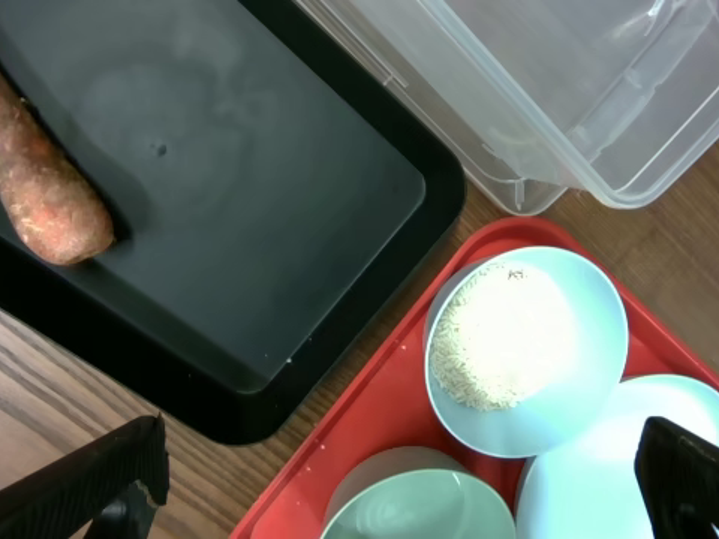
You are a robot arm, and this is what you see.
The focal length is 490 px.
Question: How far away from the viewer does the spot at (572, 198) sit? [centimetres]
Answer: 29.3 centimetres.

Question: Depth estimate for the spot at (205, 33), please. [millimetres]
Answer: It's about 249 millimetres away.

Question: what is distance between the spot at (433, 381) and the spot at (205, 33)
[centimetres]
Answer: Around 21.9 centimetres, point to point.

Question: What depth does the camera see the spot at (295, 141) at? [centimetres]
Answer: It's roughly 26.3 centimetres from the lens.

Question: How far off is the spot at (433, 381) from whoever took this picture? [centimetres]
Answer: 27.9 centimetres, roughly.

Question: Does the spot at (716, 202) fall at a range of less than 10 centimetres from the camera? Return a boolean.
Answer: False

